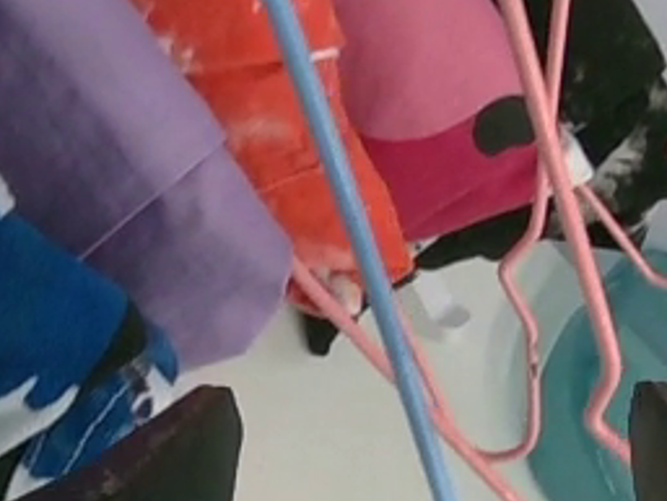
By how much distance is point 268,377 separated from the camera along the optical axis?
605 millimetres

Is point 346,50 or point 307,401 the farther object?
point 307,401

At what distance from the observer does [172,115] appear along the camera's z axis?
0.25m

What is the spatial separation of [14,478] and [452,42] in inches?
9.76

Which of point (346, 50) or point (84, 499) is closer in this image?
point (84, 499)

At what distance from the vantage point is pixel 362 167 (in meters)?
0.34

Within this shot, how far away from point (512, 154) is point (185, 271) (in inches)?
7.82

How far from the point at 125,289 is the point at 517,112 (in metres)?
0.20

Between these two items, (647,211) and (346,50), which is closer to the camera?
(346,50)

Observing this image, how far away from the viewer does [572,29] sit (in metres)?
0.47

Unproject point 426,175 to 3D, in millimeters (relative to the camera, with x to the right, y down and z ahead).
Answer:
(39, -32, 419)

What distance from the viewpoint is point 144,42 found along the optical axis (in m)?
0.25

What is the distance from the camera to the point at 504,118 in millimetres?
408

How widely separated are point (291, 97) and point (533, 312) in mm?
523

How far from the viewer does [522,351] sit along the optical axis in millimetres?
783

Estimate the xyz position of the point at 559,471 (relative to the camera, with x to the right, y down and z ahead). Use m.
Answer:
(0.165, 0.161, 0.723)

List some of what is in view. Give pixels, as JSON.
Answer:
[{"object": "blue hanger", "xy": [426, 442]}]

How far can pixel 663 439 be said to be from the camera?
5.05 inches
